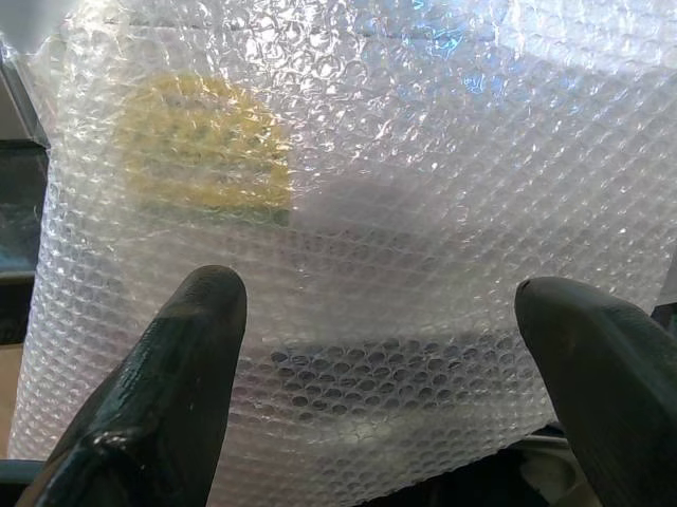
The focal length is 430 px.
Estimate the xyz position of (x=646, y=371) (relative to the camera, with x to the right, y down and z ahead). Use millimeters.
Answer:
(44, 17, 62)

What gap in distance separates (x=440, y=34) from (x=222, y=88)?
0.254 ft

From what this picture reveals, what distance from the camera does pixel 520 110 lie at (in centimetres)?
16.0

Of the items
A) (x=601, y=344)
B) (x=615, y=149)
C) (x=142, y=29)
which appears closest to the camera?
(x=601, y=344)

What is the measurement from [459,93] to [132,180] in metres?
0.12

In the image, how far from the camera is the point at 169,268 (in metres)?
0.17

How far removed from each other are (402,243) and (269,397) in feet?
0.30

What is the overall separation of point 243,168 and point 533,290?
0.356 feet

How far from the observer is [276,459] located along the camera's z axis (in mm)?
204

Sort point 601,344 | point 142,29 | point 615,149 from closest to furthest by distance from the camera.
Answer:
1. point 601,344
2. point 142,29
3. point 615,149

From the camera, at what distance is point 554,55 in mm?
158

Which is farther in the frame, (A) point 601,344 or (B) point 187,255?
(B) point 187,255

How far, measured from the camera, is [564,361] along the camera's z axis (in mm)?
81

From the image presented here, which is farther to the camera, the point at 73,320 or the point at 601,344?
the point at 73,320

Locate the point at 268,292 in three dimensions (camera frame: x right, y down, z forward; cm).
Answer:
(-3.1, 1.6, 17.5)

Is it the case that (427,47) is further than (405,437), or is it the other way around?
(405,437)

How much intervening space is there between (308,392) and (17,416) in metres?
0.17

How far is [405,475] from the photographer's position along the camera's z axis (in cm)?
22.7

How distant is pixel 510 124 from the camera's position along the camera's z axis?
161 millimetres

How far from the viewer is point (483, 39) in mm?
151

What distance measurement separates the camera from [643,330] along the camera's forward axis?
0.222ft

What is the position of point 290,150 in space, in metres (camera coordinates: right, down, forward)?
(-0.019, -0.038, 0.157)

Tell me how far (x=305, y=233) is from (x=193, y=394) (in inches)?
4.26
